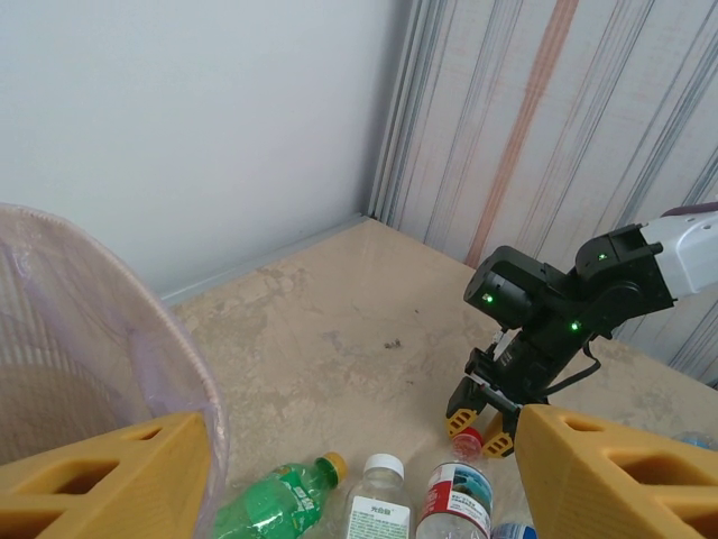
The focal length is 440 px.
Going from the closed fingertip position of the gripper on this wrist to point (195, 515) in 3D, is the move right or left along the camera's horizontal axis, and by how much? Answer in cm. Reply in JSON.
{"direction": "left", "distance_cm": 3.3}

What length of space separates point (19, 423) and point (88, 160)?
0.36m

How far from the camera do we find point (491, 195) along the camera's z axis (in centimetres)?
88.4

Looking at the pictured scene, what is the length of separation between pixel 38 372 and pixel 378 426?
35.8cm

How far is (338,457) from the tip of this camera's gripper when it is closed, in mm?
384

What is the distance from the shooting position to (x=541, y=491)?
0.08m

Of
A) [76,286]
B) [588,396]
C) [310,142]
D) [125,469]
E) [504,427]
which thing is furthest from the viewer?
[310,142]

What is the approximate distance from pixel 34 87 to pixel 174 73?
16.7 cm

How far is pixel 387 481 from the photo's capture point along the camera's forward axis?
1.411ft

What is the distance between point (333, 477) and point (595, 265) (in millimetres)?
317

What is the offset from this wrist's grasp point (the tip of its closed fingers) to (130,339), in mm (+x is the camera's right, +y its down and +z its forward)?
(-107, 0, 112)

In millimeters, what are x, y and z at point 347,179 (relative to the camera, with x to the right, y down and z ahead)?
(-17, -202, 1012)

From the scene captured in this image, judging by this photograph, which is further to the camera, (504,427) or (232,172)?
(232,172)

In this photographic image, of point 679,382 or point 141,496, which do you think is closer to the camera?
point 141,496

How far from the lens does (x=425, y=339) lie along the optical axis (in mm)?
671

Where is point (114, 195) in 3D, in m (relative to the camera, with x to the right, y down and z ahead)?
(-0.328, -0.097, 0.596)

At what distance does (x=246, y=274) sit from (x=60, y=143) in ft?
1.04

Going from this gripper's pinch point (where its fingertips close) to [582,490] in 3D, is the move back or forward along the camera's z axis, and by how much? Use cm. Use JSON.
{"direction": "back", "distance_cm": 2.6}

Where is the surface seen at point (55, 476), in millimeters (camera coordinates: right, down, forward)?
(-48, 34, 70)

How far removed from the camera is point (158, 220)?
66.8cm

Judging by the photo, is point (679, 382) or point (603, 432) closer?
point (603, 432)

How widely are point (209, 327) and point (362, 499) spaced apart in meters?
0.33

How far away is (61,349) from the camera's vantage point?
0.26 meters

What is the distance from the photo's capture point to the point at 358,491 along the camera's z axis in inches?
16.33

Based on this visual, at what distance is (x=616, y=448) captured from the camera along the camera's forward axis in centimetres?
7.0

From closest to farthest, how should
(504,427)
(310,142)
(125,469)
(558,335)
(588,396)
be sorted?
1. (125,469)
2. (558,335)
3. (504,427)
4. (588,396)
5. (310,142)

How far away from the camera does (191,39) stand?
1.898 ft
